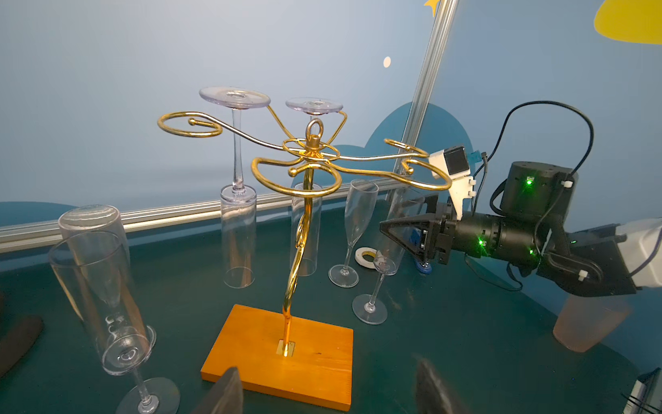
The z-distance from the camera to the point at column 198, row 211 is 58.4 cm.
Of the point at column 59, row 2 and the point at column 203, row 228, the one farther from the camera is the point at column 203, row 228.
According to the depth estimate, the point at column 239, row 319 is 42.7 cm from the camera.
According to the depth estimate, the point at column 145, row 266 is 51.4 cm from the camera.
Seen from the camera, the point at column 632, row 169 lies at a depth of 53.5 cm.
